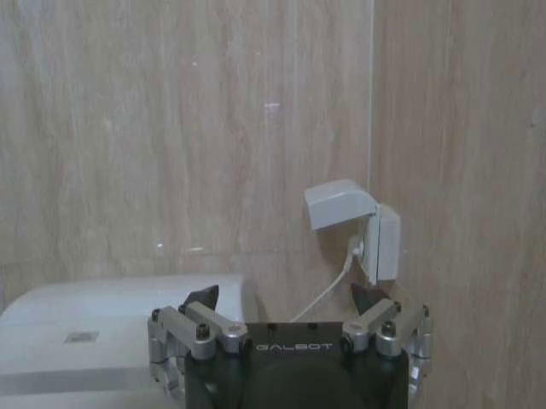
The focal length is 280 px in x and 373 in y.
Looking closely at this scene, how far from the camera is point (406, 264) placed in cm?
44.6

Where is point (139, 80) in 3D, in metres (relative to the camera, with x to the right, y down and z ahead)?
(-0.279, -0.198, 0.565)

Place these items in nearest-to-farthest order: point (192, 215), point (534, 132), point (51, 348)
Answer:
point (534, 132), point (51, 348), point (192, 215)

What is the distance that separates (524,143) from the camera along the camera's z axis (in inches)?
9.45

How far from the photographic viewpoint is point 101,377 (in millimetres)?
332

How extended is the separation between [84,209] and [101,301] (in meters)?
0.226

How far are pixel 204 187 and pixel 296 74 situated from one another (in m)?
0.266

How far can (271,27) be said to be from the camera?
22.06 inches

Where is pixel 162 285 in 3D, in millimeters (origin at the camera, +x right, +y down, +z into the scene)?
(-206, 106, 503)

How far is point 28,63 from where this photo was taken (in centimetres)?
56.2

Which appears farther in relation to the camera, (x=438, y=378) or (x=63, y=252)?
(x=63, y=252)

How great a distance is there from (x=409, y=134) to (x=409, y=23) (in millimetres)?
129

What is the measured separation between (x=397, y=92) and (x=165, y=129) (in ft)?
1.490

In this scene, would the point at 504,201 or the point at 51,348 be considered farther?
the point at 51,348

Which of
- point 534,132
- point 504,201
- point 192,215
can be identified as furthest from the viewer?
point 192,215

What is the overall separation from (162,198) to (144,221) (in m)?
0.057

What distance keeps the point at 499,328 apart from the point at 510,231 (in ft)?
0.241

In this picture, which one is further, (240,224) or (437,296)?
(240,224)

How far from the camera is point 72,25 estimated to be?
55.1 cm

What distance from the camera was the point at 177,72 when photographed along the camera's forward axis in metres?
0.565

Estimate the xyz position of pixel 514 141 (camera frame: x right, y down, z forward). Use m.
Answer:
(0.219, -0.046, 0.249)

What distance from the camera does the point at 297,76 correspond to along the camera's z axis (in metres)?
0.573

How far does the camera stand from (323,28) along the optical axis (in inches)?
22.25
